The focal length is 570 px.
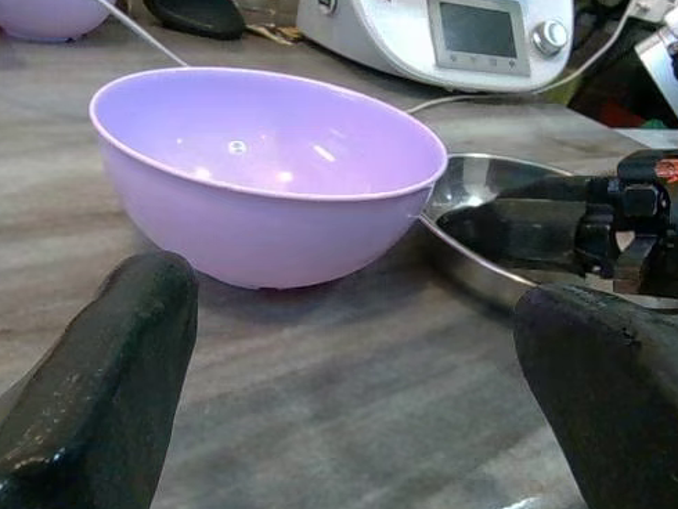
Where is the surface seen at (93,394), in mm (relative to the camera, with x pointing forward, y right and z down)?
(59, -27, 15)

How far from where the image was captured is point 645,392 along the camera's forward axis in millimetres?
69

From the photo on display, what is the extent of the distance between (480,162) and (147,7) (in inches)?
17.50

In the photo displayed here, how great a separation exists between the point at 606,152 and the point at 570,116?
0.11 m

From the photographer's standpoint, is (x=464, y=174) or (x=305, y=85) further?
(x=464, y=174)

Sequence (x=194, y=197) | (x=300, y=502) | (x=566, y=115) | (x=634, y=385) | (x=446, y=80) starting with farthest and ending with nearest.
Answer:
1. (x=566, y=115)
2. (x=446, y=80)
3. (x=194, y=197)
4. (x=300, y=502)
5. (x=634, y=385)

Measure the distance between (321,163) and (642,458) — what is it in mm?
235

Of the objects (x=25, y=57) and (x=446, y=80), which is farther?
(x=446, y=80)

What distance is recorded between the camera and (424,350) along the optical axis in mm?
221

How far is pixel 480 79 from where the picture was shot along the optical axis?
568mm

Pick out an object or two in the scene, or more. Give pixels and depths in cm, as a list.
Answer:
- bowl [266,169]: 28.9 cm

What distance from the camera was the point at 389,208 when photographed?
18.8 cm

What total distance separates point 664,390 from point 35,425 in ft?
0.23

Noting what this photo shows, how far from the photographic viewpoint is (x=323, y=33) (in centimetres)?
61.5

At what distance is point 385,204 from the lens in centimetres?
18.4

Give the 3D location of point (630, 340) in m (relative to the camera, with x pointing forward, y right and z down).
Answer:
(0.073, 0.038, 0.011)

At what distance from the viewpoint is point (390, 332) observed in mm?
227

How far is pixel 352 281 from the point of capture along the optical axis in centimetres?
25.2
